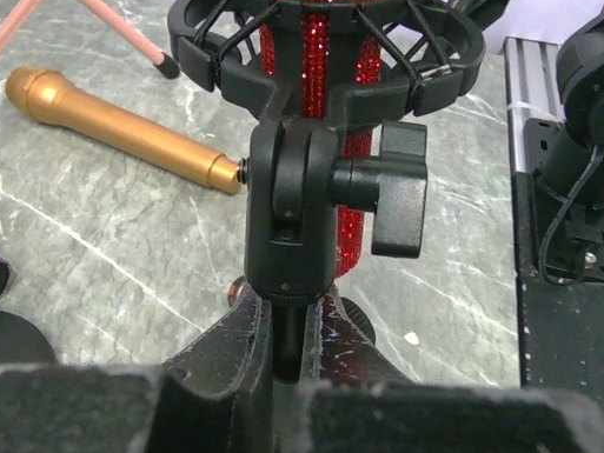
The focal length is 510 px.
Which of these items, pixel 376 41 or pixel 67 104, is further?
pixel 67 104

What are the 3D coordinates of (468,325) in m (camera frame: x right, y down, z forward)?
(0.117, 0.069, 0.352)

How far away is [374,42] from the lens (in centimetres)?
13.8

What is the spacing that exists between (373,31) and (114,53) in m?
0.510

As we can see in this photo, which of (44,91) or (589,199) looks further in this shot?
(44,91)

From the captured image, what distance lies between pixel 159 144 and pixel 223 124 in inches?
3.24

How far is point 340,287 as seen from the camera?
368mm

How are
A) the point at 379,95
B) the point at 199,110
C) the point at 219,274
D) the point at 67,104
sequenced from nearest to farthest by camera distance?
the point at 379,95
the point at 219,274
the point at 67,104
the point at 199,110

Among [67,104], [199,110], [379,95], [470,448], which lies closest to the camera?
[470,448]

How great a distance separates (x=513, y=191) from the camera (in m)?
0.449

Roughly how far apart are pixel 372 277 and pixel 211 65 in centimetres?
26.6

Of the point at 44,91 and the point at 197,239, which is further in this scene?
the point at 44,91

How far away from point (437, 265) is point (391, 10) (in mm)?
279

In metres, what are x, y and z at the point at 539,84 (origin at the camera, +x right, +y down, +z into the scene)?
(0.274, -0.164, 0.571)

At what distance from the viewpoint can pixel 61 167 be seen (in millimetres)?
438

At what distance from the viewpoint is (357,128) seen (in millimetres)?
132

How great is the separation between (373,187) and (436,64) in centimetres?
6.0

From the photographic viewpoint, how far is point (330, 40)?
135 millimetres

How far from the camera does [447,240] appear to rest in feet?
1.327

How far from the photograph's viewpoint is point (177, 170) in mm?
427

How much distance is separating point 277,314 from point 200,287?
0.870 ft

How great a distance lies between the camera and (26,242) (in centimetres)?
38.2

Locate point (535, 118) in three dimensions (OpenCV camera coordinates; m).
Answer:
(0.240, -0.111, 0.512)
